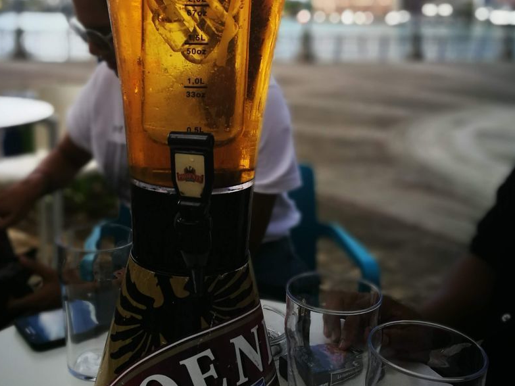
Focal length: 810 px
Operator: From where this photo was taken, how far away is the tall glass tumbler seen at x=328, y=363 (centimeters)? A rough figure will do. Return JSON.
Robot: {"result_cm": 76}
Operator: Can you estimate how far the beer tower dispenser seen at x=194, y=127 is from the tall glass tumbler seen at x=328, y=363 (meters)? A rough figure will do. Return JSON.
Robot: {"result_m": 0.26}
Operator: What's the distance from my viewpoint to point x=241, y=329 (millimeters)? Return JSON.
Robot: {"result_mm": 723}
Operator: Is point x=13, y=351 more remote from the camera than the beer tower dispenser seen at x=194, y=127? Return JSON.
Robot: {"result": true}
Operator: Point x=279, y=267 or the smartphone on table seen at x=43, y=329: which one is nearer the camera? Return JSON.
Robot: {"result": "smartphone on table seen at x=43, y=329"}
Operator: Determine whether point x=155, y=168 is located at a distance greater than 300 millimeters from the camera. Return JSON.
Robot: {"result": true}
